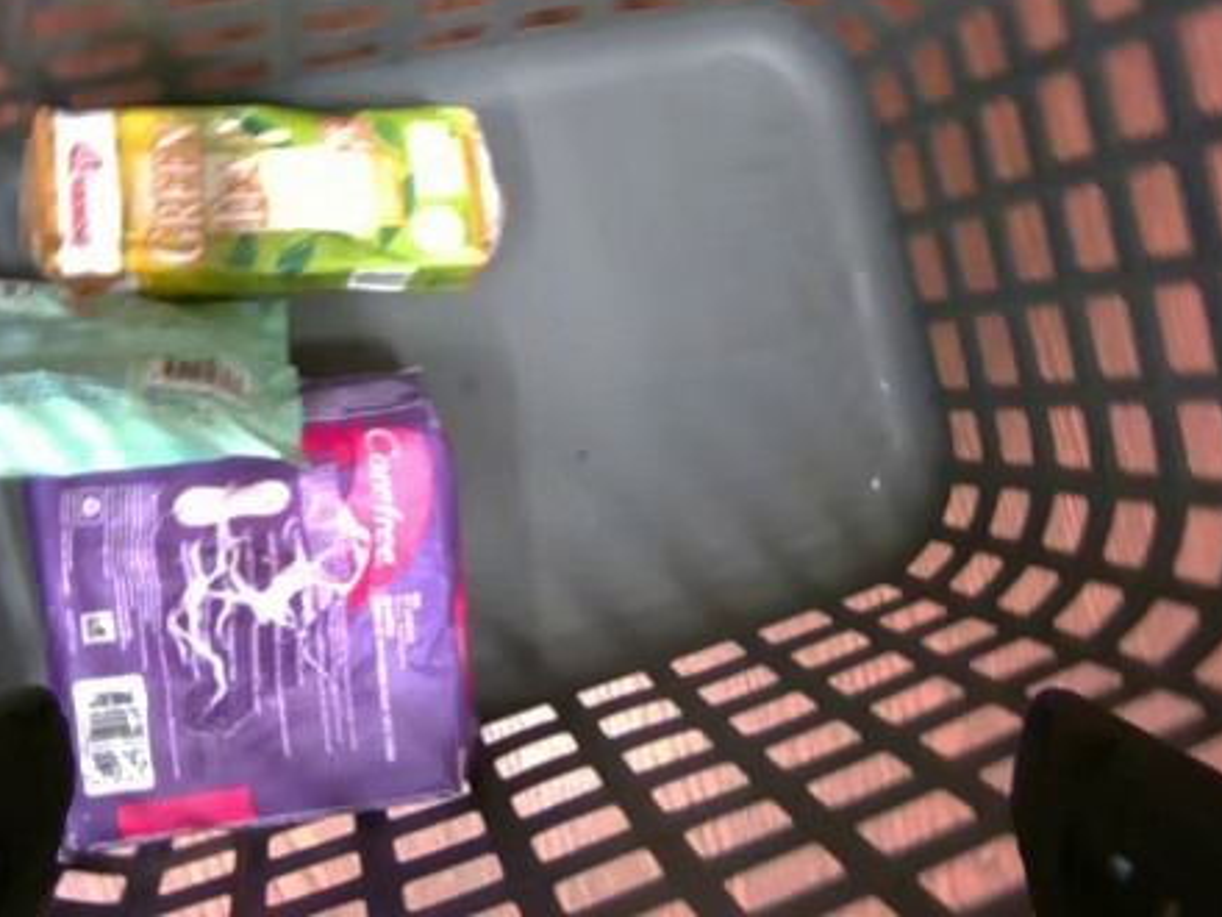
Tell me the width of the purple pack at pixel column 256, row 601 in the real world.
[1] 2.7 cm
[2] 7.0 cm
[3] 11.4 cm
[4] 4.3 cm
3
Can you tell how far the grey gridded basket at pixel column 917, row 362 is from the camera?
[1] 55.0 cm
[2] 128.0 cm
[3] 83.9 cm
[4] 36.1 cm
4
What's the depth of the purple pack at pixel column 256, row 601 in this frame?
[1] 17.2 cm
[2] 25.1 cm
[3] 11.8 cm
2
